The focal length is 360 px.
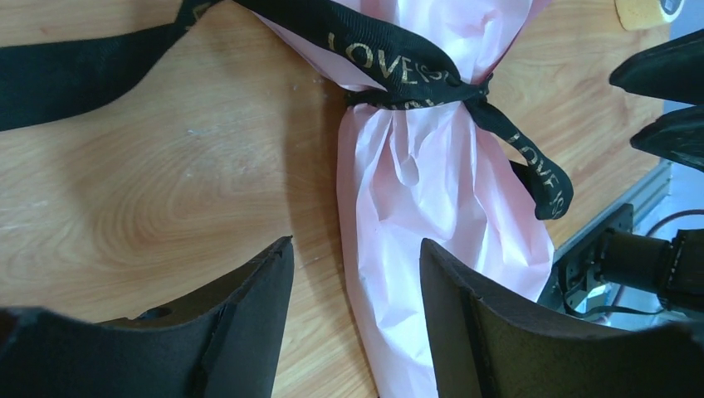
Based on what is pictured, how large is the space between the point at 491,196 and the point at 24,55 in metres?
0.20

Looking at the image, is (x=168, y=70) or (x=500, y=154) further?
(x=500, y=154)

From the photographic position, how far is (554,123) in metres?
0.34

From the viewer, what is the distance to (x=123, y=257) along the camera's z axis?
14.3cm

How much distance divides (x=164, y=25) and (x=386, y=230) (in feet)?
0.41

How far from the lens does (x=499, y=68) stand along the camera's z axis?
10.88 inches

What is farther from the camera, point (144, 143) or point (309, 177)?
point (309, 177)

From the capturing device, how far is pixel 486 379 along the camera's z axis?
2.88 inches

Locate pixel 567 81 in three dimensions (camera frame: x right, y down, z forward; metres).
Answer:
(0.203, -0.117, 0.345)

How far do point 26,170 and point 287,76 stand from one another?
0.11 metres

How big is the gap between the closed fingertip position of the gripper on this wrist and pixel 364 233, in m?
0.02

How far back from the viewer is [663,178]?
1.946ft

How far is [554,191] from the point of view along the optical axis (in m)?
0.17

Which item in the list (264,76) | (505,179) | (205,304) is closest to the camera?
(205,304)

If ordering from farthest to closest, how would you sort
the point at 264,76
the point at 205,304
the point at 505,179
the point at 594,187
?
1. the point at 594,187
2. the point at 505,179
3. the point at 264,76
4. the point at 205,304

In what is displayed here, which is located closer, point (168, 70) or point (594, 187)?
point (168, 70)

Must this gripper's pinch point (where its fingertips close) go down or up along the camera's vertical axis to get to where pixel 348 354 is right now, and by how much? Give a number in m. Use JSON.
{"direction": "down", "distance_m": 0.078}

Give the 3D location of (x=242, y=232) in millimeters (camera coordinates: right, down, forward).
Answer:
(-56, 15, 172)

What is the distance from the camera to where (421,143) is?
0.518 ft

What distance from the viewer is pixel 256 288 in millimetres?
93

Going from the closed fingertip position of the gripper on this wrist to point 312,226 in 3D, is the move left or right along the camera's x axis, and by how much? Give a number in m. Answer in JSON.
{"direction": "left", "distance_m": 0.024}

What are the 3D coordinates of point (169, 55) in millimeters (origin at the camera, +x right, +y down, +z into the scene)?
(-76, -59, 143)

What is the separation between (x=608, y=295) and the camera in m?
0.47

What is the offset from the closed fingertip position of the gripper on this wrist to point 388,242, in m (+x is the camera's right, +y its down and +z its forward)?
(0.016, 0.002, 0.024)

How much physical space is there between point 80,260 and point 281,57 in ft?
0.40

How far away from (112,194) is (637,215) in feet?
2.12

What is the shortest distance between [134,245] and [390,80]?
0.12 m
